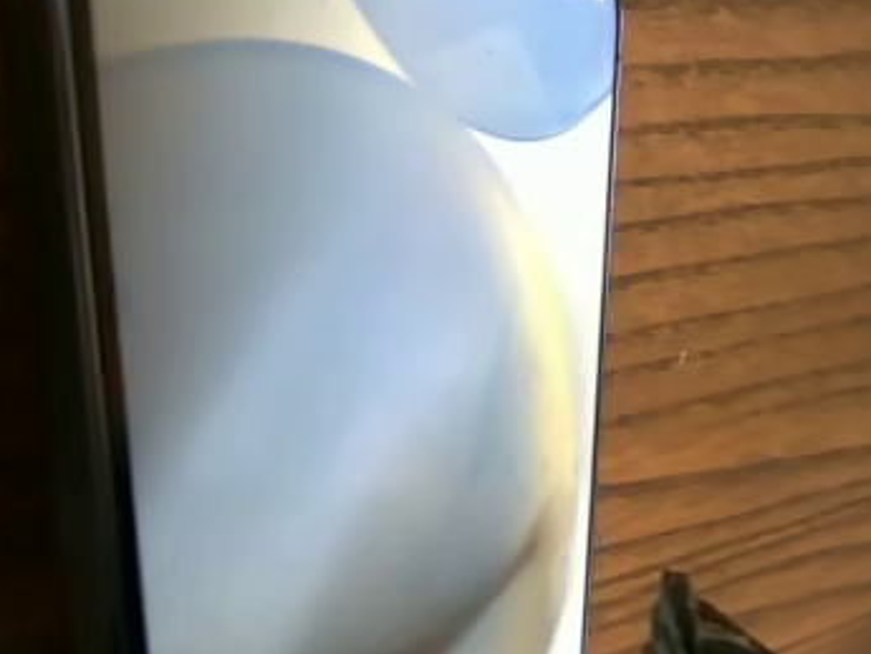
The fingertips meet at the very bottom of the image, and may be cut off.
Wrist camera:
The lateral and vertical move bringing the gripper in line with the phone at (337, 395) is 0.9 centimetres left and 3.1 centimetres up.
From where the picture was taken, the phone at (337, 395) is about 8.2 centimetres away.
